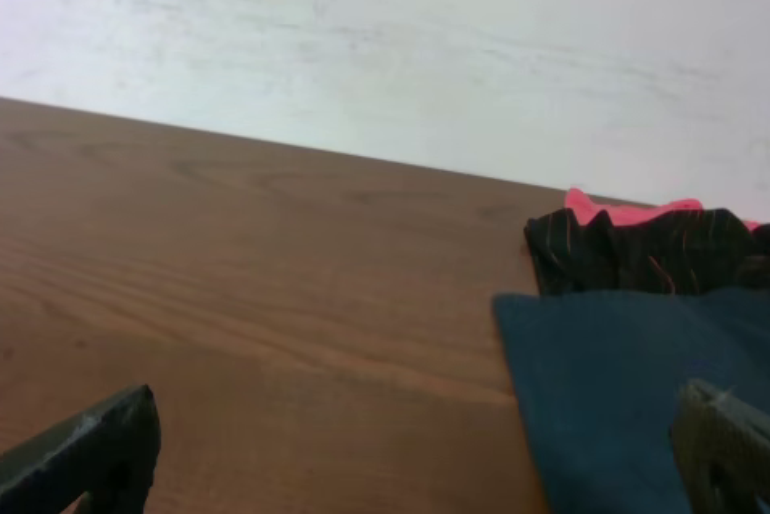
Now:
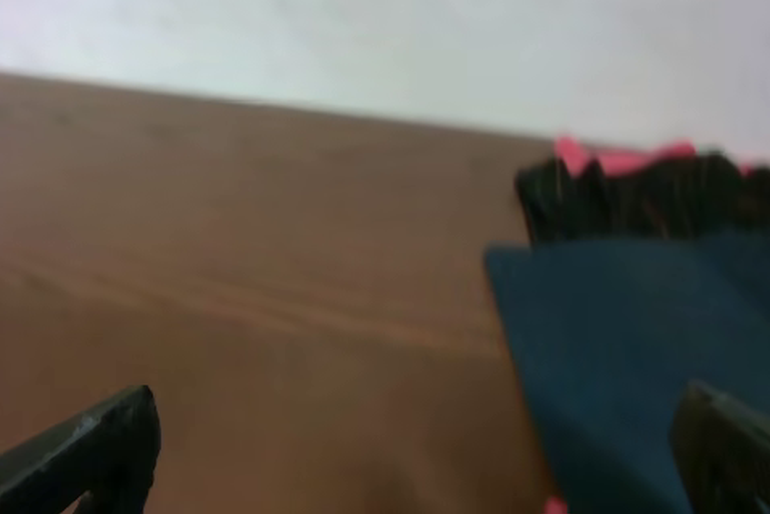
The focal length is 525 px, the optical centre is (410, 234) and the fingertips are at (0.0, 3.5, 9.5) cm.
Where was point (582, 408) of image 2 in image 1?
[588, 461]
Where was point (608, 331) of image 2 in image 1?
[615, 384]
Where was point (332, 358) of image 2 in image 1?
[339, 398]
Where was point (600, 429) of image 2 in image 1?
[606, 483]
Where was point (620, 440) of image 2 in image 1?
[627, 496]
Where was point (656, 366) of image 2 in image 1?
[663, 422]
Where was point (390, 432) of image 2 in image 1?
[395, 476]
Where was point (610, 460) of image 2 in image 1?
out of view
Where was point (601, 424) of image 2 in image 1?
[608, 478]
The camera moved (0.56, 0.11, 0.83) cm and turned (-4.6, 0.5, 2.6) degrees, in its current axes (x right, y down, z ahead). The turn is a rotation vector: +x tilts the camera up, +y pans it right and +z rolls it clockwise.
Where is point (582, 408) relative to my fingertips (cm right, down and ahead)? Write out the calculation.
Match in image 1: (588, 461)
Lens distortion: small
Without the rotation = (588, 461) rotated by (4.6, -0.5, -2.6) degrees = (587, 404)
Parallax in x = 587 − 582 = 5 px, too small to triangulate
Estimated depth ≈ 28.1 cm
Right of the camera = (x − centre x) × depth / focal length = (582 − 410) × 28.1 / 525 = 9.2 cm
Down from the camera = (y − centre y) × depth / focal length = (408 − 234) × 28.1 / 525 = 9.3 cm
Offset = (right, down, depth) − fingertips = (9.2, 9.3, 28.1) − (0.0, 3.5, 9.5) = (9.2, 5.8, 18.6) cm
If I closed now, would that point be between the fingertips? no
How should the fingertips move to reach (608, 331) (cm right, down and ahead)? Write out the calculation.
Match in image 1: (615, 384)
Lens distortion: small
Without the rotation = (615, 384) rotated by (4.6, -0.5, -2.6) degrees = (611, 330)
Parallax in x = 611 − 608 = 3 px, too small to triangulate
Estimated depth ≈ 33.0 cm
Right of the camera = (x − centre x) × depth / focal length = (608 − 410) × 33.0 / 525 = 12.4 cm
Down from the camera = (y − centre y) × depth / focal length = (331 − 234) × 33.0 / 525 = 6.1 cm
Offset = (right, down, depth) − fingertips = (12.4, 6.1, 33.0) − (0.0, 3.5, 9.5) = (12.4, 2.6, 23.5) cm
If I closed now, would that point be between the fingertips? no
